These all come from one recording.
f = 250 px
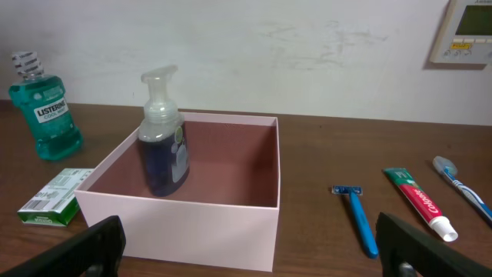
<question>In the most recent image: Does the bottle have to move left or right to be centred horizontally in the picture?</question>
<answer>right</answer>
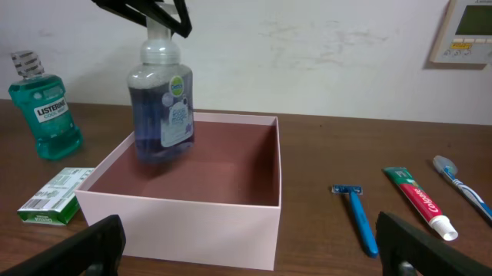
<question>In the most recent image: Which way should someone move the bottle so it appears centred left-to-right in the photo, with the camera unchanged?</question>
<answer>right</answer>
